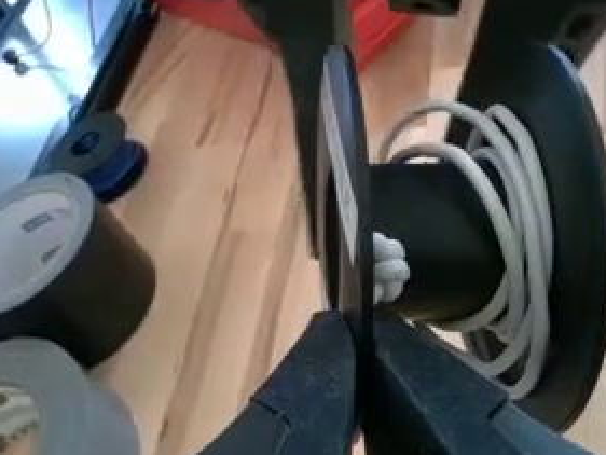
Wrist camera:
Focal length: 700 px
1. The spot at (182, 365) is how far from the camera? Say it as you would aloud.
forty-one centimetres
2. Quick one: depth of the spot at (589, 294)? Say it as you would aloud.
twelve centimetres
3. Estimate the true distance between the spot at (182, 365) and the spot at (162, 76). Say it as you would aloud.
thirty-one centimetres
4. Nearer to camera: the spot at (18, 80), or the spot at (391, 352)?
the spot at (391, 352)
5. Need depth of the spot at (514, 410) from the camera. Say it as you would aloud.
seven centimetres
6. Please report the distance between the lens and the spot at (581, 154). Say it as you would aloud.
twelve centimetres
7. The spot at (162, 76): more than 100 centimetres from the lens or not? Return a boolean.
false
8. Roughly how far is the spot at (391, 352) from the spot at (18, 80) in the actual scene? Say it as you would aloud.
three hundred three centimetres
